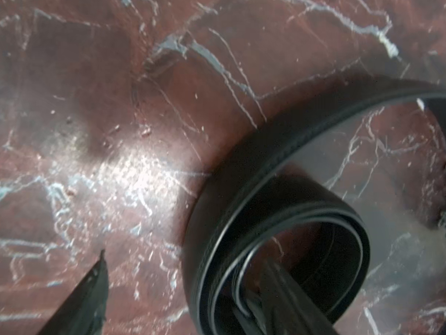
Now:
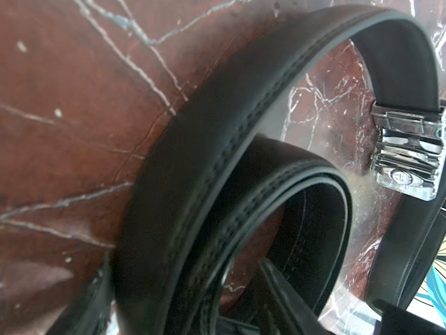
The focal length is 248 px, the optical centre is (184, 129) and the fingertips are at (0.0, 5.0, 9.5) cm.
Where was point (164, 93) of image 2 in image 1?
[257, 126]
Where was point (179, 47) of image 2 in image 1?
[271, 101]
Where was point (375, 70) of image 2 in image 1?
out of view
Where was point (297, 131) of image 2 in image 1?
[355, 170]
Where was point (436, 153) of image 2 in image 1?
out of view
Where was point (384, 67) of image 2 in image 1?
out of view
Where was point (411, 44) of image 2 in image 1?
out of view
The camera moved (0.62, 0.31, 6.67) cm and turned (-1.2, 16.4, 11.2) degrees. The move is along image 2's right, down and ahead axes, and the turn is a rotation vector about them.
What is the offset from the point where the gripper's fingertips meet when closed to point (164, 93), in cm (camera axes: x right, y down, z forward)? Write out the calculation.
Same point in image 1: (257, 126)
Lens distortion: small
With the camera's turn undone = (257, 126) rotated by (1.2, -16.4, -11.2) degrees = (182, 114)
Disparity in y = 114 - 93 = 21 px
Pixels from centre = 114 - 129 = -15 px
Depth = (focal length × move down - pixels from centre × move ahead) / disparity = (248 × 0.31 - (-15) × 6.67) / 21 = (76.88 - (-100.05)) / 21 = 176.93 / 21 = 8.4 cm
Right of the camera = (x - centre x) × depth / focal length = (164 - 184) × 8.4 / 248 = -0.7 cm
Down from the camera = (y - centre y) × depth / focal length = (93 - 129) × 8.4 / 248 = -1.2 cm
Offset = (right, down, depth) - fingertips = (-0.7, -1.2, 8.4) - (0.0, 5.0, 9.5) = (-0.7, -6.2, -1.1) cm
If I closed now, would that point be between the fingertips? no
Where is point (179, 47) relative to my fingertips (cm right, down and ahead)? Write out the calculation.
Same point in image 1: (271, 101)
Lens distortion: small
With the camera's turn undone = (271, 101) rotated by (1.2, -16.4, -11.2) degrees = (190, 88)
Disparity in y = 88 - 47 = 41 px
Pixels from centre = 88 - 129 = -41 px
Depth = (focal length × move down - pixels from centre × move ahead) / disparity = (248 × 0.31 - (-41) × 6.67) / 41 = (76.88 - (-273.47)) / 41 = 350.35 / 41 = 8.5 cm
Right of the camera ≈ -0.2 cm
Down from the camera ≈ -2.6 cm
Offset = (right, down, depth) - fingertips = (-0.2, -2.6, 8.5) - (0.0, 5.0, 9.5) = (-0.2, -7.6, -1.0) cm
If I closed now, would that point be between the fingertips? no
